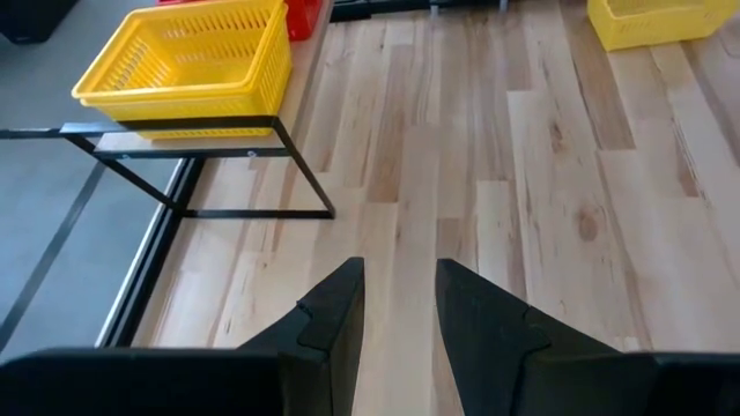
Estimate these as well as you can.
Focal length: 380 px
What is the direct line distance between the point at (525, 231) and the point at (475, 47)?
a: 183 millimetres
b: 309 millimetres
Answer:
b
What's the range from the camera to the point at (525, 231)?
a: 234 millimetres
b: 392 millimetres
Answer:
b
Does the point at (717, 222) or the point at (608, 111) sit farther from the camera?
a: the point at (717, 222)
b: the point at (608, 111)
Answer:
b
